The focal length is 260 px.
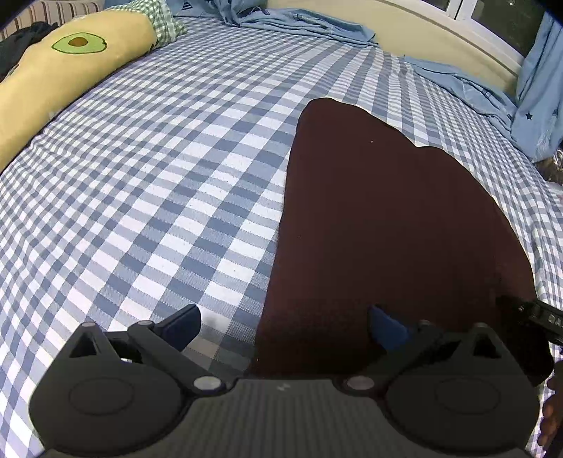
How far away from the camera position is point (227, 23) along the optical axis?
73.8cm

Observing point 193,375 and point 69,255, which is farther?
point 69,255

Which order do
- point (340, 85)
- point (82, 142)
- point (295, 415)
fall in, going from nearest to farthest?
point (295, 415) < point (82, 142) < point (340, 85)

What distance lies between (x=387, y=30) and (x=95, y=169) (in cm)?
113.0

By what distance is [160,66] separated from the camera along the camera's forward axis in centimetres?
46.4

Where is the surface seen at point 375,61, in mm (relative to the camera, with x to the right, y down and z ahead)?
(298, -604, 674)

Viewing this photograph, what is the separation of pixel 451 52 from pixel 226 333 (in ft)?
4.07

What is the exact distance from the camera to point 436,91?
64.1 centimetres

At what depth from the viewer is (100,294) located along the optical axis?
197 millimetres

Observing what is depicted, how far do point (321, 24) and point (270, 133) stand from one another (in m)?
0.81

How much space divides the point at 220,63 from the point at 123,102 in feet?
0.80

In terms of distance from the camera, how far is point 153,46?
1.686ft

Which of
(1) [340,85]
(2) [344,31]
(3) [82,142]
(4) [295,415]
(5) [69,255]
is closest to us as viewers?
(4) [295,415]

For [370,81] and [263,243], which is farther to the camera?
[370,81]

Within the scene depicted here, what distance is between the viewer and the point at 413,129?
17.21 inches

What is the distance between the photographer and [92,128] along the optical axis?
325mm

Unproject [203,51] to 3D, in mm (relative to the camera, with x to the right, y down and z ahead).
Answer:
(-217, -511, 536)

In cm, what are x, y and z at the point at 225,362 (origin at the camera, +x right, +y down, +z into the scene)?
(-4.6, 9.2, 18.6)

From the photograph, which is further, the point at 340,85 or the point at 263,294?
the point at 340,85

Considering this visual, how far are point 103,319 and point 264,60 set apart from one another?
62.4 cm

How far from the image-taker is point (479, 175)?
0.41m

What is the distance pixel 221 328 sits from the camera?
7.92 inches

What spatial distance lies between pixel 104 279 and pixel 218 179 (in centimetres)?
16.4
